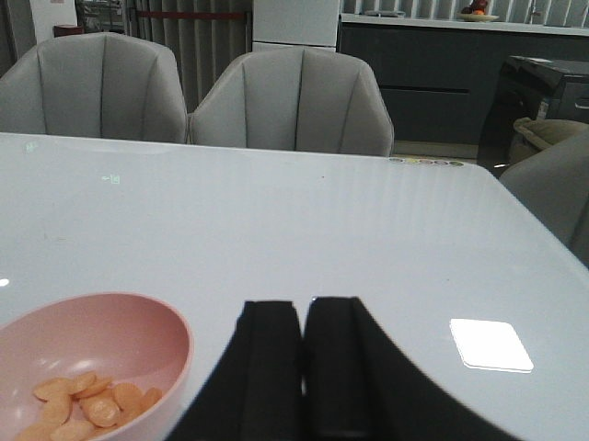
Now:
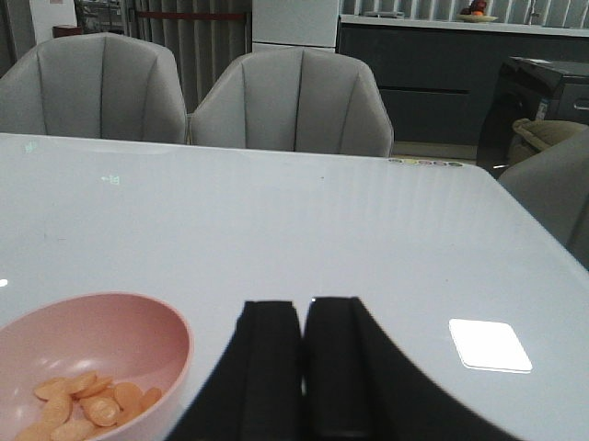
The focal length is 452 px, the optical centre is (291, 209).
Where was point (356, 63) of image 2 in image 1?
[357, 63]
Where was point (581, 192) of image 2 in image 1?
[582, 191]
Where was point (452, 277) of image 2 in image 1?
[453, 276]
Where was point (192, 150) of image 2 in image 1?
[193, 149]
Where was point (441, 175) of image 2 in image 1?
[442, 175]
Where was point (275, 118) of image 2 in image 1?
[276, 117]
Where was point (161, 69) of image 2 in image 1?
[161, 68]
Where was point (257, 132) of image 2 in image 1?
[257, 132]
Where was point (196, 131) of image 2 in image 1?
[196, 131]
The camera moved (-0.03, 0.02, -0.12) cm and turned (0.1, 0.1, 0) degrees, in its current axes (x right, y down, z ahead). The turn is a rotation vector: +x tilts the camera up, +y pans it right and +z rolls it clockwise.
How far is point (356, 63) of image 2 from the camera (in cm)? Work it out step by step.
Same point in image 1: (357, 63)
Lens distortion: small
Corrected for the turn = (357, 63) rotated by (-0.1, -0.1, 0) degrees = (356, 64)
Disparity in y = 64 - 63 = 1 px, too small to triangulate
Depth by eye ~ 111.4 cm
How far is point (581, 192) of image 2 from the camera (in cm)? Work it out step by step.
Same point in image 1: (582, 191)
Lens distortion: small
Corrected for the turn = (582, 191) rotated by (-0.1, -0.1, 0) degrees = (581, 192)
Disparity in x = 581 - 581 = 0 px, too small to triangulate
Depth by eye ~ 72.6 cm
